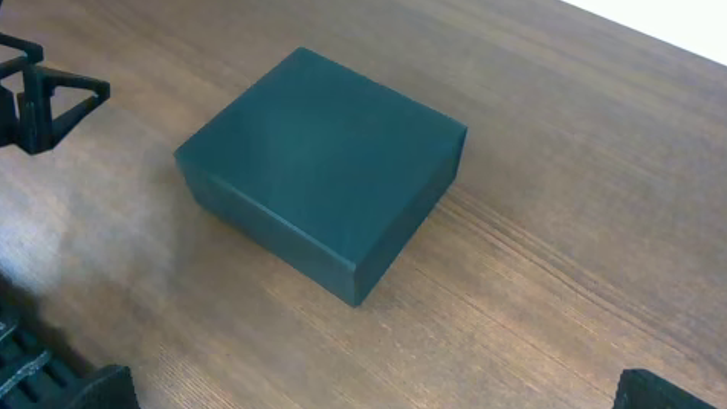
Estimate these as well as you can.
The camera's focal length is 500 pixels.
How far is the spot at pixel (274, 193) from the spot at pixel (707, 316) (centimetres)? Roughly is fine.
41 centimetres
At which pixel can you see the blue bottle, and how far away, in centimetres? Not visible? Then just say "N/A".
N/A
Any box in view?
Yes
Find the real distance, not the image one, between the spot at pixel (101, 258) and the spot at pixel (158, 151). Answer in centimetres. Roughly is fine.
14 centimetres
